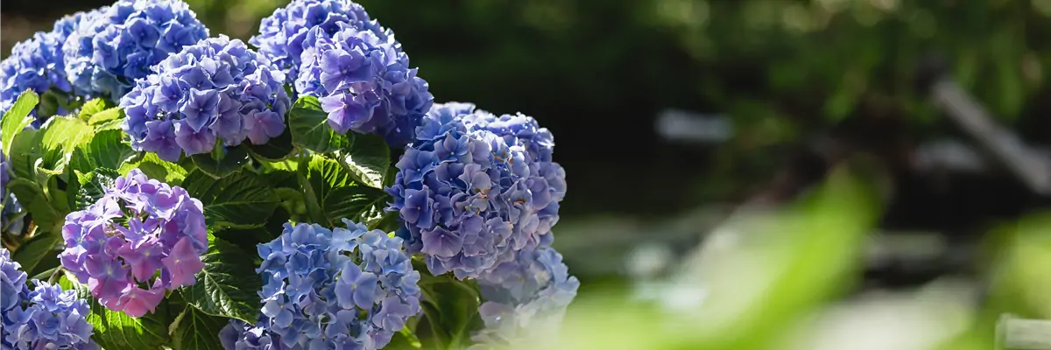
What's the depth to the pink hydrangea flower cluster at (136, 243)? From the lens, the pink hydrangea flower cluster at (136, 243) is about 4.7ft away.
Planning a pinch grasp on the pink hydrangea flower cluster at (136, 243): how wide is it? The estimated width of the pink hydrangea flower cluster at (136, 243) is 0.4ft.
